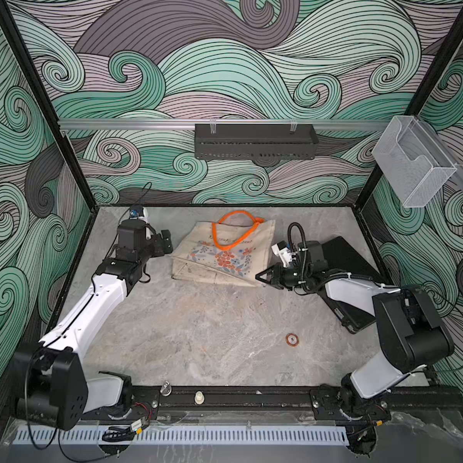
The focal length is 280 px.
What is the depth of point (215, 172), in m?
1.141
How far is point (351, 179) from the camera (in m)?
1.187
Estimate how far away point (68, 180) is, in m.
1.092
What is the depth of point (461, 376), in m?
0.770
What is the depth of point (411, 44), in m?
0.797
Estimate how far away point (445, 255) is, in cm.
82.8
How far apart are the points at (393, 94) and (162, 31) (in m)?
0.743
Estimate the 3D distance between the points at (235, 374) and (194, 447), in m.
0.198
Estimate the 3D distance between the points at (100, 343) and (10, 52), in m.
0.874
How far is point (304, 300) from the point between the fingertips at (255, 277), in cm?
19.8
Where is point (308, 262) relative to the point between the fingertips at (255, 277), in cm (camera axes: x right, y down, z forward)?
12.0, -6.7, -15.3
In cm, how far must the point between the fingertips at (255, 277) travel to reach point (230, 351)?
23.7
